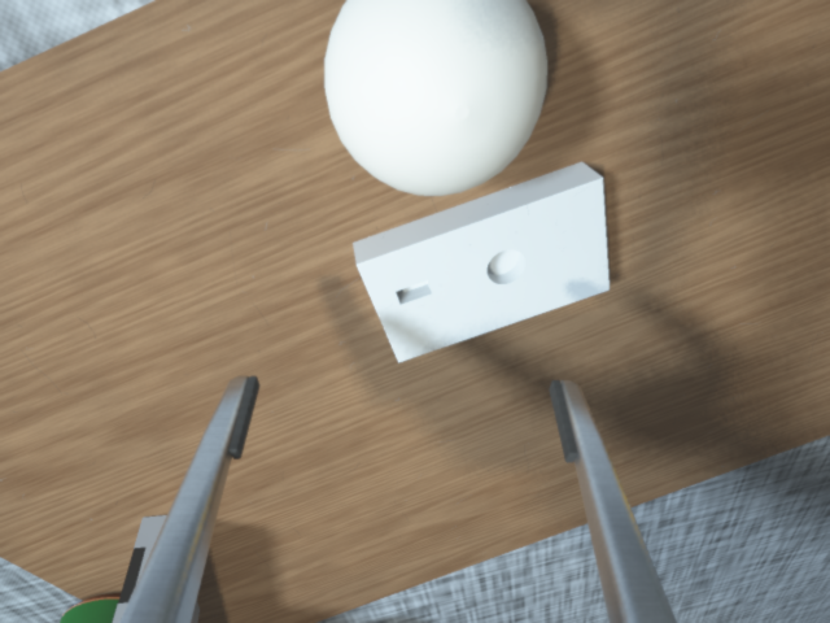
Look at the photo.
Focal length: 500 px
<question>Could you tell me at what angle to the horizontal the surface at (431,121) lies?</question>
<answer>11°.</answer>
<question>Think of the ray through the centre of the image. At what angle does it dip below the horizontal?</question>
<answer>53°.</answer>
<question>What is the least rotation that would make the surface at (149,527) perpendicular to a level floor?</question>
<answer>0°.</answer>
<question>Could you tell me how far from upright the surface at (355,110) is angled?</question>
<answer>40°.</answer>
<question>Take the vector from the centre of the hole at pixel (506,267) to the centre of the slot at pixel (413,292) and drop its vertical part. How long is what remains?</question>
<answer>3cm.</answer>
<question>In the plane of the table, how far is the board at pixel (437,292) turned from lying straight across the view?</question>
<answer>16°.</answer>
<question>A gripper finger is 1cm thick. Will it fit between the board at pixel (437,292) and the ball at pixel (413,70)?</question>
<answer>Yep.</answer>
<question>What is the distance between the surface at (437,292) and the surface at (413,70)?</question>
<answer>9cm.</answer>
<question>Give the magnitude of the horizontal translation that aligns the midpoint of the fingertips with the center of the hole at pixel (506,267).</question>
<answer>5cm.</answer>
